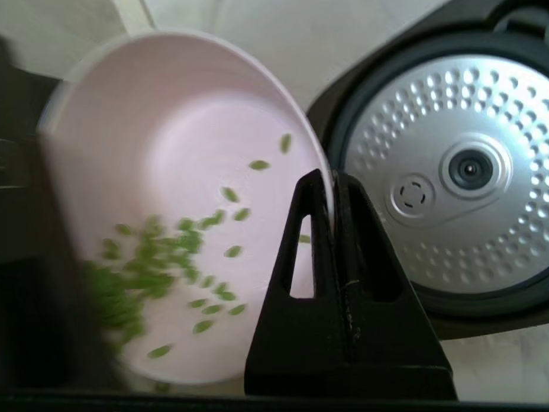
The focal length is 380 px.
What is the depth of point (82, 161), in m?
0.161
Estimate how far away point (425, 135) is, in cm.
33.4
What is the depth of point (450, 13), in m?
0.314
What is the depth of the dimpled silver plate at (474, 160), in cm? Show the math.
Physical size ≈ 19.6 cm
Endpoints: (418, 66), (541, 271)
Size in pixels = √((541 - 418)² + (271 - 66)²) = 239 px
Depth = focal length · physical size / size in pixels = 380 · 19.6 / 239 = 31.2 cm
